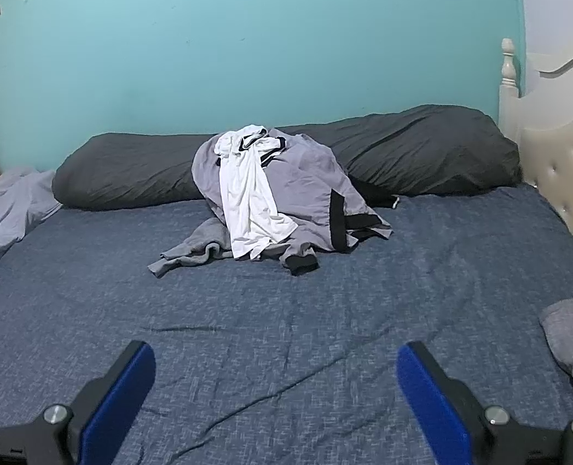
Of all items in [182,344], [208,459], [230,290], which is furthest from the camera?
[230,290]

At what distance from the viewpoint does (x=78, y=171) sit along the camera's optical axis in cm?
107.4

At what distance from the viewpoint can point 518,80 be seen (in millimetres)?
912

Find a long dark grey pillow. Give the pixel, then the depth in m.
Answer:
(421, 152), 0.941 m

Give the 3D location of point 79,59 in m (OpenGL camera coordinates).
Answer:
(-0.867, 0.759, -1.104)

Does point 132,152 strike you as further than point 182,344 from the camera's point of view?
Yes

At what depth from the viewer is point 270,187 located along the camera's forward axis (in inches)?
34.98

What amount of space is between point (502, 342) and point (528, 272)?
23.6cm

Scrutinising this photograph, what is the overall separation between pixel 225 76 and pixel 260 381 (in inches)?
41.56

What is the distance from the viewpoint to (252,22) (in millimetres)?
1033

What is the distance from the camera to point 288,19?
1015 mm

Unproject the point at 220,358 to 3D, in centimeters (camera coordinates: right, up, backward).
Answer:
(-11.6, -22.2, -55.8)

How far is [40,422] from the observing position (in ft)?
0.199

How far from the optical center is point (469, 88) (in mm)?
1013

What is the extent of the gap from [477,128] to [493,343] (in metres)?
0.710

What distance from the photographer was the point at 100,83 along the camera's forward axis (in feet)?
3.810

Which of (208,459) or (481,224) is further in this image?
(481,224)

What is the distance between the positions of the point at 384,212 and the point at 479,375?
1.928ft
